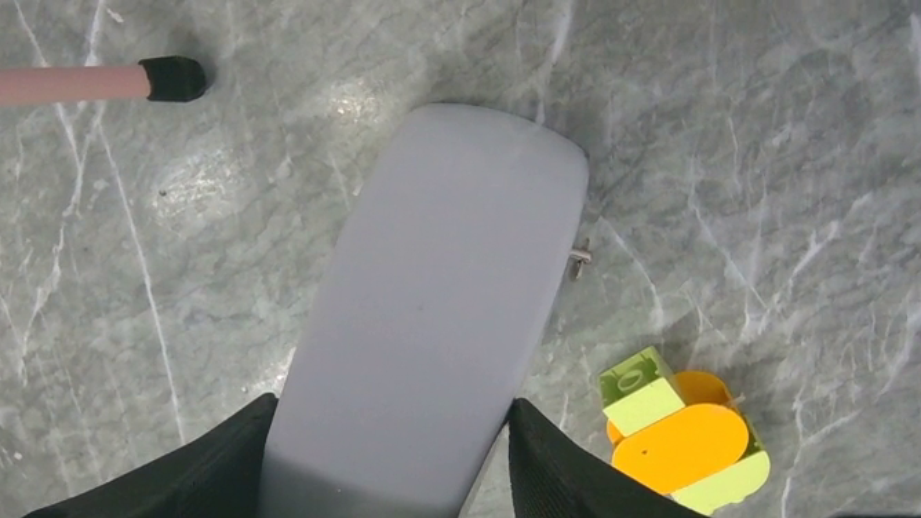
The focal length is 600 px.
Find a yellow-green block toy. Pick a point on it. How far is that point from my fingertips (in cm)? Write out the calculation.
Where the fingertips would meet: pixel (393, 403), depth ≈ 14.9 cm
Yellow-green block toy: pixel (639, 386), depth ≈ 27.5 cm
Forward = object depth - fingertip depth = 27.5 - 14.9 = 12.6 cm
Right of the fingertips ≈ 10.8 cm
Down from the fingertips ≈ 0.8 cm
Total distance = √(forward² + right² + down²) = √(12.6² + 10.8² + 0.8²) = 16.6 cm
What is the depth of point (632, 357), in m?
0.296
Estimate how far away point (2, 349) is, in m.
0.381
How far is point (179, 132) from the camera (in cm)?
29.4
